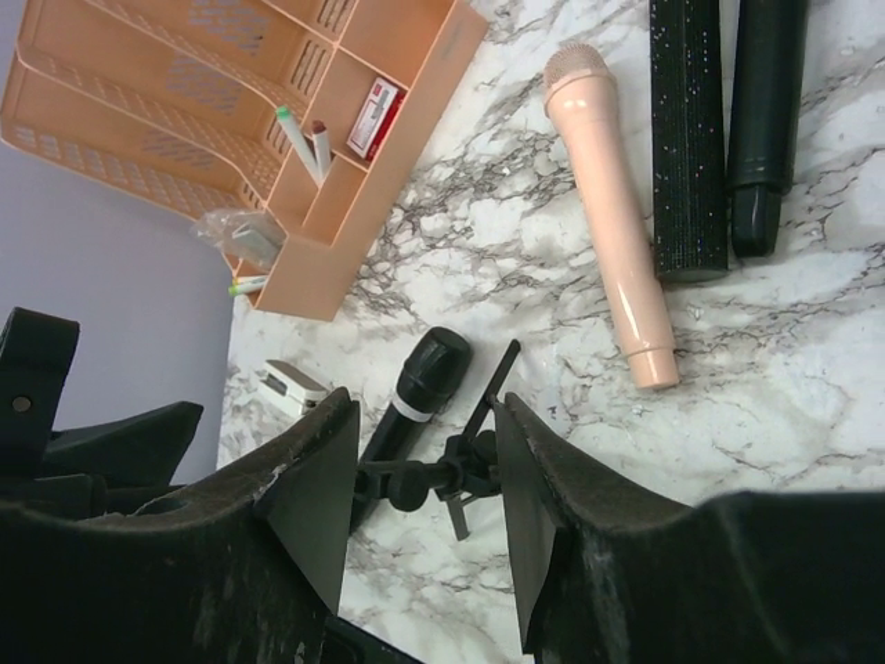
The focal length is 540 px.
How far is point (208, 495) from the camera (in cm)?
8.1
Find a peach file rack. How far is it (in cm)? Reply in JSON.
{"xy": [152, 97], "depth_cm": 63.0}
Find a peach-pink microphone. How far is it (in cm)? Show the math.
Pixel: (578, 82)
Endpoints: (568, 45), (647, 387)
Size in the image = sqrt((647 - 568)^2 + (387 - 45)^2) = 351 px
Real size ≈ 22.8 cm
Distance = focal length * real size / size in the image = 540 * 22.8 / 351 = 35.1 cm
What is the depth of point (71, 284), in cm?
65.1
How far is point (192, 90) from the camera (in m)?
0.655
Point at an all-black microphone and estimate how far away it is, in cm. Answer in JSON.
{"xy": [434, 370], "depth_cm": 41.1}
